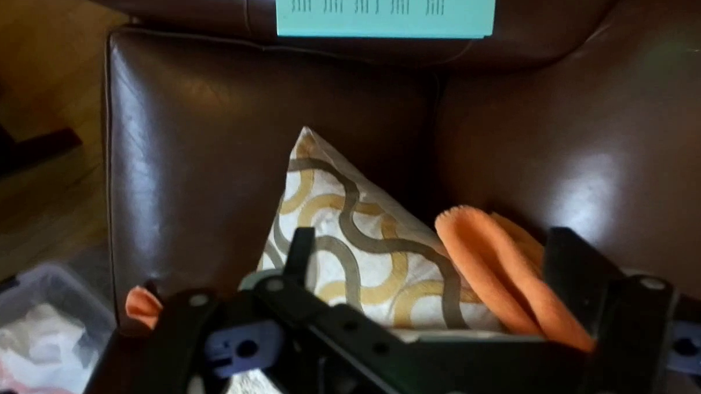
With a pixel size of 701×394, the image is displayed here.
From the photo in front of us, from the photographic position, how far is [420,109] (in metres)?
0.73

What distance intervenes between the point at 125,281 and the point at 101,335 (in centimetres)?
23.2

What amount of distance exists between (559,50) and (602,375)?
0.56m

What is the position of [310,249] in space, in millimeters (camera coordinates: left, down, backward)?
(13, 17, -138)

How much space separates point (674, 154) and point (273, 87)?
0.53 m

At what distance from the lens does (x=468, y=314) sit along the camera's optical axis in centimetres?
48.8

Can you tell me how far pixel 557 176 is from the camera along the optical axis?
52.7 centimetres

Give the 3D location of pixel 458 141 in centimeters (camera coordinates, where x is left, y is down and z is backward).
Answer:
(-17.0, -8.8, -67.2)

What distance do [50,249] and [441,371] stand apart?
54.21 inches

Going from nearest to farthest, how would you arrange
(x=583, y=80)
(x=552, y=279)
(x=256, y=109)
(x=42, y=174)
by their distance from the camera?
(x=552, y=279), (x=583, y=80), (x=256, y=109), (x=42, y=174)

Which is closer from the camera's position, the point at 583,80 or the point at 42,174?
the point at 583,80

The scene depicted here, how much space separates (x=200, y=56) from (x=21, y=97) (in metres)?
0.73

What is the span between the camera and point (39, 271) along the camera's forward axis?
0.92m

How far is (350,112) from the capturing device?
689 mm

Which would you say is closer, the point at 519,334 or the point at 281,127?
the point at 519,334

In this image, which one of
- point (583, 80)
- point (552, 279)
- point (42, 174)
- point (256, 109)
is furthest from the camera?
point (42, 174)

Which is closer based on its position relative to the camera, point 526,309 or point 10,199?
point 526,309

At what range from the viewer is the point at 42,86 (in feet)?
3.50

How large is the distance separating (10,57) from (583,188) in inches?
50.31

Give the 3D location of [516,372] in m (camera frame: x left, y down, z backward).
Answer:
(-0.034, 0.036, -0.087)

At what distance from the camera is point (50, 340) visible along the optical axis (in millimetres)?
836

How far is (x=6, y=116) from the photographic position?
1.08 meters

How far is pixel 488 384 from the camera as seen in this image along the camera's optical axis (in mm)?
84
